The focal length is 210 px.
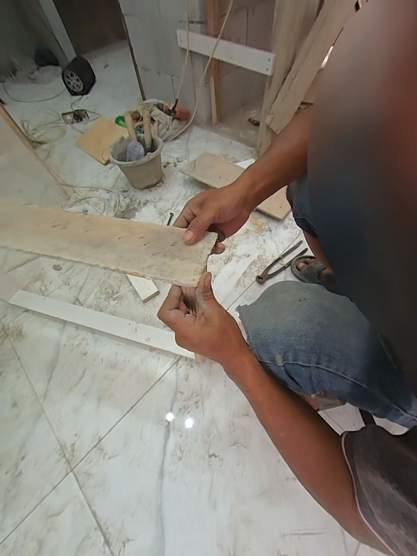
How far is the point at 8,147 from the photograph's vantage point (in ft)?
3.590

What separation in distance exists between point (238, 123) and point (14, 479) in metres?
1.685

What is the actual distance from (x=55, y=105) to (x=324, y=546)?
7.772ft

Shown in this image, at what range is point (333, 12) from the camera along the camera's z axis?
28.90 inches

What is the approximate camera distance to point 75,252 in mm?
290

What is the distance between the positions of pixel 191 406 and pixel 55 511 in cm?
34.2

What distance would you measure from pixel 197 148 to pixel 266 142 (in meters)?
0.385

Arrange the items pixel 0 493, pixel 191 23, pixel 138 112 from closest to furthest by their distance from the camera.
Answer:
pixel 0 493
pixel 191 23
pixel 138 112

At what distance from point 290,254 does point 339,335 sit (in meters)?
0.547

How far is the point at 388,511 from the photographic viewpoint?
181 mm

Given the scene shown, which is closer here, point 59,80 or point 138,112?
point 138,112

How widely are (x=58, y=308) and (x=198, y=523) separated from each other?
0.652 meters

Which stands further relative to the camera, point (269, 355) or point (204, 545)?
point (204, 545)

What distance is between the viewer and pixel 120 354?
23.87 inches

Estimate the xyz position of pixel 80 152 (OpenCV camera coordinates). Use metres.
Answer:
(-0.697, -0.681, 1.137)

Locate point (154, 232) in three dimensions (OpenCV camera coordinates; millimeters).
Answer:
(-77, -65, 300)

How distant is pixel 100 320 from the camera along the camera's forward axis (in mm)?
636

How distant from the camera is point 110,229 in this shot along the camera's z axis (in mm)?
311

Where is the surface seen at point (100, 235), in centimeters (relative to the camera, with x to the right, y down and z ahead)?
(-15.8, -6.2, 30.6)

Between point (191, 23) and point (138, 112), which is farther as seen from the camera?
point (138, 112)

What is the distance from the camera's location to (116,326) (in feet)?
2.040

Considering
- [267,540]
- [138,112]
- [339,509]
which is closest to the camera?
[339,509]

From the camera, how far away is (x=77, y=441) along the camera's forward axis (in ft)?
1.670
